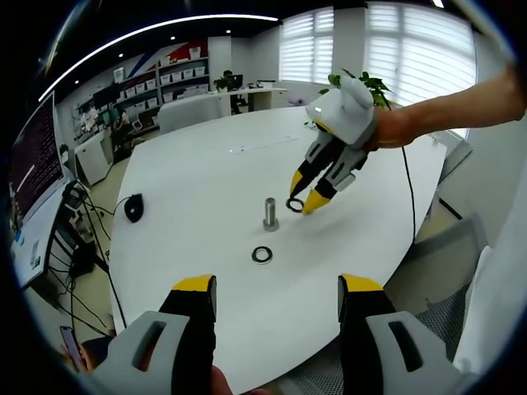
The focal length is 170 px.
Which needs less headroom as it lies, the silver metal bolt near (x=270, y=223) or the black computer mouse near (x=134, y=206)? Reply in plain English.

The black computer mouse is less tall.

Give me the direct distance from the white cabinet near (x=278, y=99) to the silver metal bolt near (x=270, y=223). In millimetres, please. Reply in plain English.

Estimated: 3354 mm.

